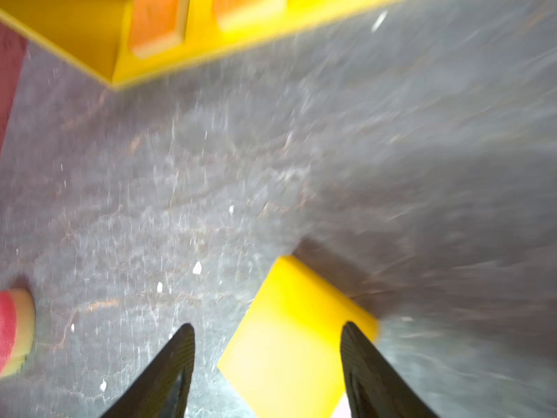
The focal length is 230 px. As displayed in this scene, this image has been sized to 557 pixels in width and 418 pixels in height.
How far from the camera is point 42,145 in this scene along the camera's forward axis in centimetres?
35.6

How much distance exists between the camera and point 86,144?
0.309 metres

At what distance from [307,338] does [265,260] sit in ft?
0.210

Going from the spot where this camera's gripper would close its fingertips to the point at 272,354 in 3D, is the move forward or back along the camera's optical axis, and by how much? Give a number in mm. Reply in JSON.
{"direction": "forward", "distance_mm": 53}

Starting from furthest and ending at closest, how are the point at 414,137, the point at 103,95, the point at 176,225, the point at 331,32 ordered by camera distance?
the point at 103,95 > the point at 176,225 > the point at 331,32 > the point at 414,137

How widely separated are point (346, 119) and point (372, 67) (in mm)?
41

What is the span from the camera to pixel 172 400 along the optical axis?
77 mm

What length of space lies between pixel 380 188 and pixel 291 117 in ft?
0.293

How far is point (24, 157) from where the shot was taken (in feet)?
1.229

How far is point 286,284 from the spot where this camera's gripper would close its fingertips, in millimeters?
58

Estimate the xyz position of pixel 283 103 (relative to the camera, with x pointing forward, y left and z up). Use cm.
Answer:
(20.4, -0.4, 8.6)

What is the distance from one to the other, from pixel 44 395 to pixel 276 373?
320 mm

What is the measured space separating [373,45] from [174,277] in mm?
250

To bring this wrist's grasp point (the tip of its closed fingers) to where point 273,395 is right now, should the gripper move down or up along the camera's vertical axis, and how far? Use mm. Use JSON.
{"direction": "down", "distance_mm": 57}

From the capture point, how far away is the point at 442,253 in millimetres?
148

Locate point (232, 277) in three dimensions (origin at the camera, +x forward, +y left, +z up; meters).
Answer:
(0.197, 0.040, -0.054)

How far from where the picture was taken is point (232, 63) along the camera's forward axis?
0.760 ft

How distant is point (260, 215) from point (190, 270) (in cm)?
8.4

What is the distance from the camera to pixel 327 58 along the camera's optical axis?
0.195 m

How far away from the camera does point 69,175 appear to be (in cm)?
31.3

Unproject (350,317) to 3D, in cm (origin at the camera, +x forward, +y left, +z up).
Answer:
(13.9, -4.1, -5.8)

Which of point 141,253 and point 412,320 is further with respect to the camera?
point 141,253

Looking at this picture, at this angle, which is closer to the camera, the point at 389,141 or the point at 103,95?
the point at 389,141

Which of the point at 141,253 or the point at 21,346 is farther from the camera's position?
the point at 21,346

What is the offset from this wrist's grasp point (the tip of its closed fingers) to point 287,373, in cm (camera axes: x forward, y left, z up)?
(4.8, -1.2, -4.3)

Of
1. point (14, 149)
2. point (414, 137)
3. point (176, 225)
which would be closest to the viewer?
point (414, 137)

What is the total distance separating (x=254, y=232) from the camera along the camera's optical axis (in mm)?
196
